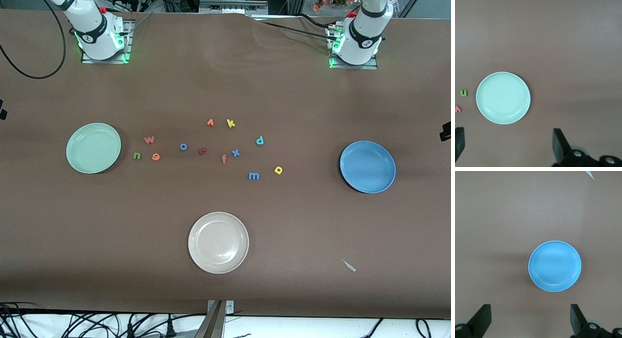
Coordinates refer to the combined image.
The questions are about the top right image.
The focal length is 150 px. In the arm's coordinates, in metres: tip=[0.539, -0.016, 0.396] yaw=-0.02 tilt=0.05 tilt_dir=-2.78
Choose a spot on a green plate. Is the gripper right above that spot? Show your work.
Green plate: pixel (503, 97)
Going straight down, the gripper lands at: (520, 79)
Error right in the image ≈ -0.065 m
Error up in the image ≈ -0.071 m
Image right, in the arm's axes = (cos(yaw), sin(yaw)) = (cos(-0.02), sin(-0.02)) = (1.000, -0.020)
Image up, in the arm's axes = (-sin(yaw), cos(yaw)) = (0.020, 1.000)
Move = error right * image right + error up * image up = -0.065 * (1.000, -0.020) + (-0.071) * (0.020, 1.000) = (-0.066, -0.070) m
Target = tip + move = (0.539, -0.016) + (-0.066, -0.070) = (0.473, -0.086) m
Length of the move = sqrt((-0.066)^2 + (-0.070)^2) = 0.096 m
Lined up (within 0.02 m)? 0.096 >= 0.02, so no
